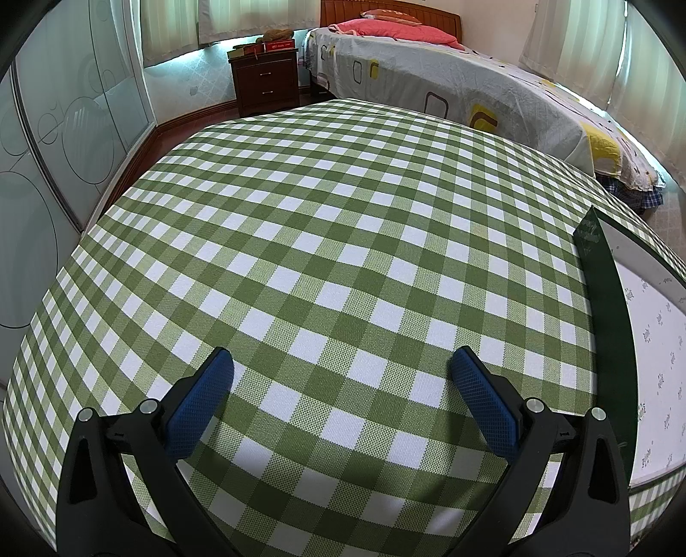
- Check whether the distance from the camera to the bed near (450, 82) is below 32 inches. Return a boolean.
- true
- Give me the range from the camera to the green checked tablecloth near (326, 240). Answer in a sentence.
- From the viewpoint of this photo, the green checked tablecloth near (326, 240) is 6.1 inches away.
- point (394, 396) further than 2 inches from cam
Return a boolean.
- true
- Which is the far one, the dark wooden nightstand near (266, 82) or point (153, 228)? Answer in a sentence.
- Of the dark wooden nightstand near (266, 82) and point (153, 228), the one with the larger depth is the dark wooden nightstand near (266, 82).
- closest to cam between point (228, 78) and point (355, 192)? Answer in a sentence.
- Out of point (228, 78) and point (355, 192), closest to the camera is point (355, 192).
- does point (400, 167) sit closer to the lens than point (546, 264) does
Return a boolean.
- false
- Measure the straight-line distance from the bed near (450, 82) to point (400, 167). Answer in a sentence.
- The straight-line distance between the bed near (450, 82) and point (400, 167) is 20.6 inches.
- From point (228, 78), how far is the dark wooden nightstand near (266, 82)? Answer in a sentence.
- From point (228, 78) to the dark wooden nightstand near (266, 82) it is 18.3 inches.
